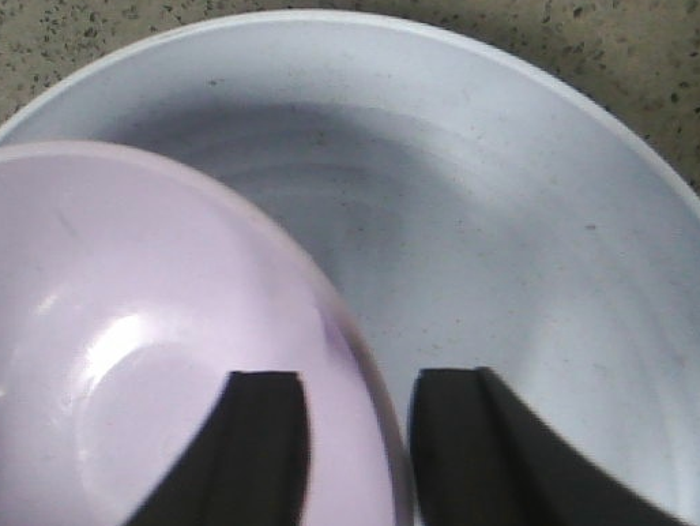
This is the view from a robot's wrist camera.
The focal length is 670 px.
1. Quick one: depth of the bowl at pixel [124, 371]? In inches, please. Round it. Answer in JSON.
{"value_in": 7}
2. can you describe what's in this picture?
a shiny lavender bowl overlaps a wide grey-blue round dish on a speckled surface, with two dark gripper fingers at the bottom.
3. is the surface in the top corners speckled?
yes, it's covered in dark specks.
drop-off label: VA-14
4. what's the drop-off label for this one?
the drop-off label is VA-14.
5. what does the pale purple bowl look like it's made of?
smooth, shiny plastic
